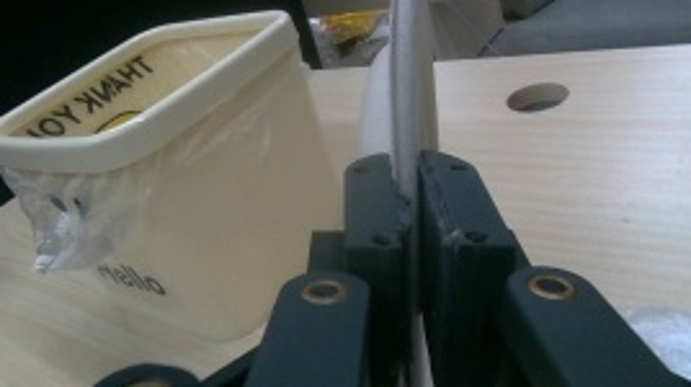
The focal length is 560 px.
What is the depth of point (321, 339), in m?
0.062
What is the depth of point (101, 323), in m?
0.389
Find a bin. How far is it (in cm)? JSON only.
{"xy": [168, 174], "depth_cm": 27.4}
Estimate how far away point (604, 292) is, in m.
0.277
